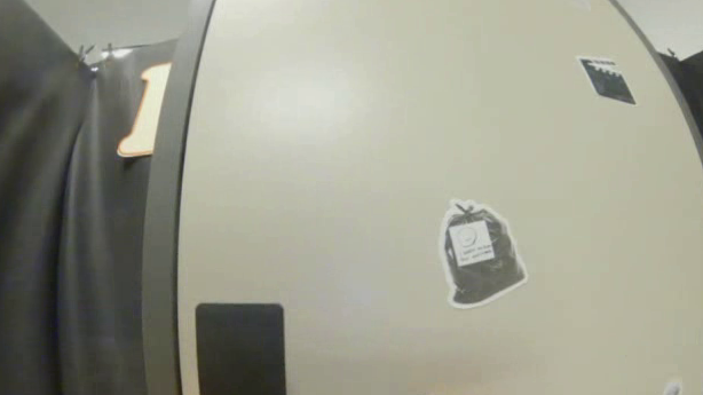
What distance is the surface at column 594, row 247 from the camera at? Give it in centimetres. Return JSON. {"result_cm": 18.9}
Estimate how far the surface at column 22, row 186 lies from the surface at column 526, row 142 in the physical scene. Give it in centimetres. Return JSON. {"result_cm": 82.8}
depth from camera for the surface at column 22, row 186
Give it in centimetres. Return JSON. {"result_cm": 54.2}
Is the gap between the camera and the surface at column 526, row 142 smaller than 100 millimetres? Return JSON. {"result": false}
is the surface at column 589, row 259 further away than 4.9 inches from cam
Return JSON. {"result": true}
